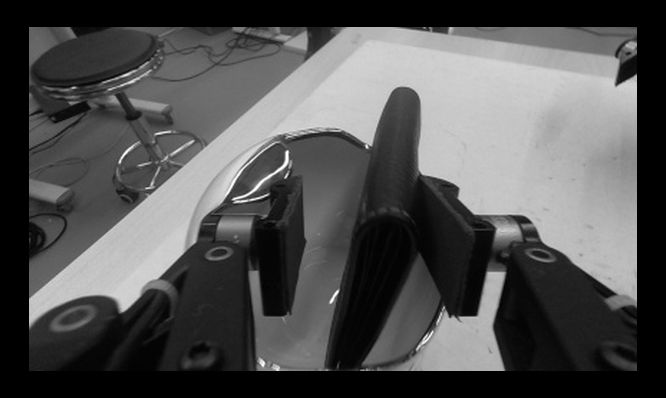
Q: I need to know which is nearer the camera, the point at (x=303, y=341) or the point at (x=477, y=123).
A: The point at (x=303, y=341)
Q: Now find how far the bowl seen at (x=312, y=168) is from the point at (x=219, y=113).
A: 152.1 centimetres
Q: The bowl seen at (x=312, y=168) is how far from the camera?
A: 18.3 centimetres
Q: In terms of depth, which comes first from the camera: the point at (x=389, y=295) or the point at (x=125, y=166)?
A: The point at (x=389, y=295)
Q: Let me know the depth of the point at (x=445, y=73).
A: 42.0 centimetres
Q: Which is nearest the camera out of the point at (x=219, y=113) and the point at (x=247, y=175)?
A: The point at (x=247, y=175)
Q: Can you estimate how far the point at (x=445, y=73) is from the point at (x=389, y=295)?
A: 41.0 centimetres
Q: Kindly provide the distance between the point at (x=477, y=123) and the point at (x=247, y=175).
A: 29.6 centimetres
